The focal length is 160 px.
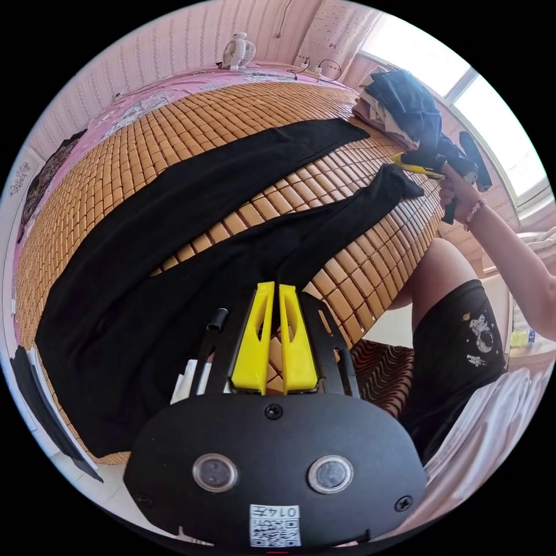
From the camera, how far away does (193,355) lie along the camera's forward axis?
148 mm

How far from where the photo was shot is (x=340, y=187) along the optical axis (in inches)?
9.24

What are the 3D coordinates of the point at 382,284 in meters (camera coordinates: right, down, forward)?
(0.148, 0.001, 0.210)

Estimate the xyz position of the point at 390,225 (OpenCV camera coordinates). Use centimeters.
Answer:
(19.4, -10.4, 23.8)

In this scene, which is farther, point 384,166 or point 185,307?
point 384,166

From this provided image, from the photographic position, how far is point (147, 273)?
0.504ft

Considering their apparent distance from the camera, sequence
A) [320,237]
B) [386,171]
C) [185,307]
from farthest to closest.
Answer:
[386,171] > [320,237] > [185,307]

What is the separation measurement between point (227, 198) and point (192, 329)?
16.6cm

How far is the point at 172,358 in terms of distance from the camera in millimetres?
141

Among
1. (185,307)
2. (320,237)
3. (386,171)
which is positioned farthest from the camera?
(386,171)

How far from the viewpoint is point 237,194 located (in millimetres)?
195

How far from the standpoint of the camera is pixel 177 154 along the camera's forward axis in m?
0.200

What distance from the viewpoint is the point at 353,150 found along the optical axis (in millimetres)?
269

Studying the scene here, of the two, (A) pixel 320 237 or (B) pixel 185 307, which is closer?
(B) pixel 185 307

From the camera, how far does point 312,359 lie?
7.0 centimetres

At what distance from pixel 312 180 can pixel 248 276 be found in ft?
0.613

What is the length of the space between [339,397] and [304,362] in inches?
0.91

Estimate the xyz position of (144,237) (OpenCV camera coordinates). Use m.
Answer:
(-0.174, -0.059, 0.159)

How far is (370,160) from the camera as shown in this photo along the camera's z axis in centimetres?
27.5

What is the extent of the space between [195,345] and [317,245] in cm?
18.0

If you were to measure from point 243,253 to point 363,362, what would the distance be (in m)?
0.342

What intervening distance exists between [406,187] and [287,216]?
0.314 meters

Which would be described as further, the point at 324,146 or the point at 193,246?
the point at 324,146
